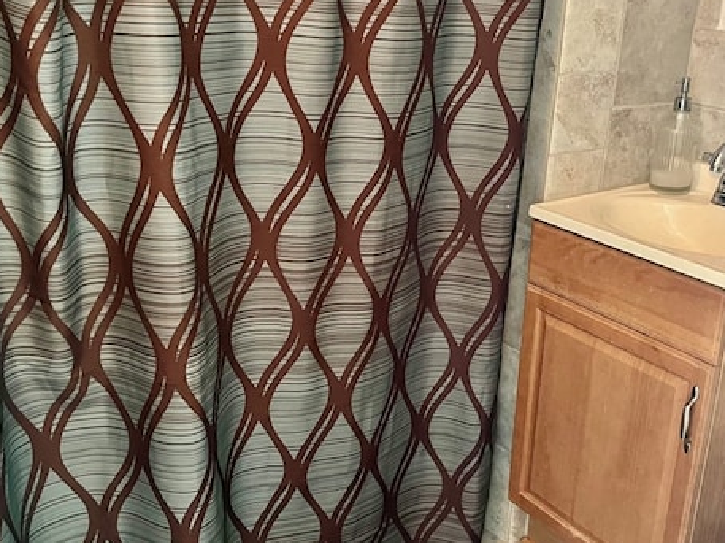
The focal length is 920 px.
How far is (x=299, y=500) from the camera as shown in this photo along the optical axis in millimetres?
1823

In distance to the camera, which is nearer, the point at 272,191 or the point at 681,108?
the point at 272,191

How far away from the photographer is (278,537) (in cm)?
183

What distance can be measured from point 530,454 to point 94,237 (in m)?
1.03

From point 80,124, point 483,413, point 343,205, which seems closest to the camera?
point 80,124

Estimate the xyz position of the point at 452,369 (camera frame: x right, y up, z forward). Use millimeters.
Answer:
(190, -205, 1913)

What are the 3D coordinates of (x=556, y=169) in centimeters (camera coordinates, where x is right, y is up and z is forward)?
(39, 20, 181)

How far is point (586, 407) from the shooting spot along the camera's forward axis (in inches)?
70.3

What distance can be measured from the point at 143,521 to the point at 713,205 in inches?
49.9

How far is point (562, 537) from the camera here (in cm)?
192

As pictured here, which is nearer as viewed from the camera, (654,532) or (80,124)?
(80,124)

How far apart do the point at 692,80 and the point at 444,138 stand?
2.01 feet

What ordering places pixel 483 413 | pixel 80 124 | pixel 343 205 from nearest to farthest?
1. pixel 80 124
2. pixel 343 205
3. pixel 483 413

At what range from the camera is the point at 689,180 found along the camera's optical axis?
1926 mm

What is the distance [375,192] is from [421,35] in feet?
0.95

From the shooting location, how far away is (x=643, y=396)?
65.4 inches

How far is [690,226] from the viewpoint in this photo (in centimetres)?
186

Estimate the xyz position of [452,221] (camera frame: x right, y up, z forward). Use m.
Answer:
(0.18, 0.10, 1.81)

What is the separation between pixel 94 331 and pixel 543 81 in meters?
0.95

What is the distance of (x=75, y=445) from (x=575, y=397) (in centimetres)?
94

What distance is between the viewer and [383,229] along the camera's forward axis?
171cm

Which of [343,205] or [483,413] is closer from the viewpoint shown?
[343,205]

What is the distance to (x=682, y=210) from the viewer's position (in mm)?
1870
